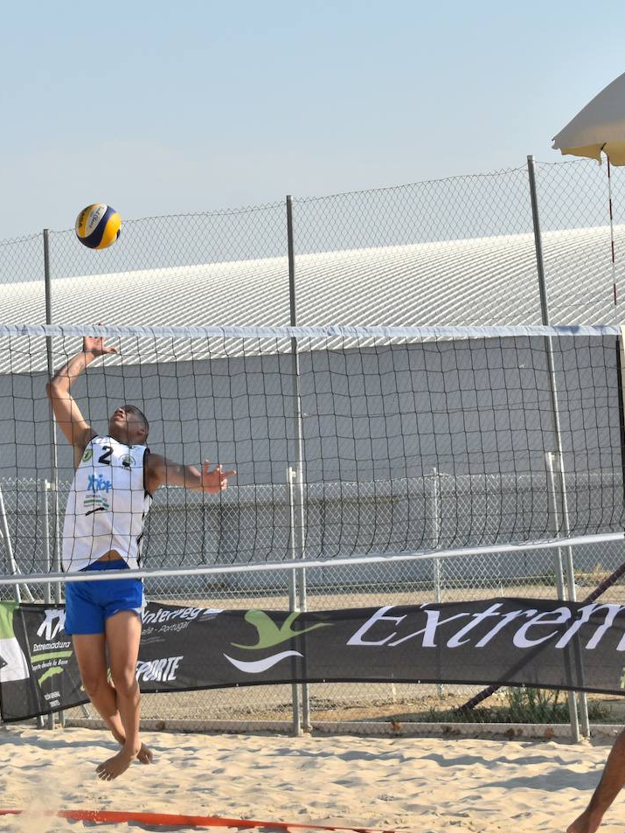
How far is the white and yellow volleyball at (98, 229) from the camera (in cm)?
1625.0
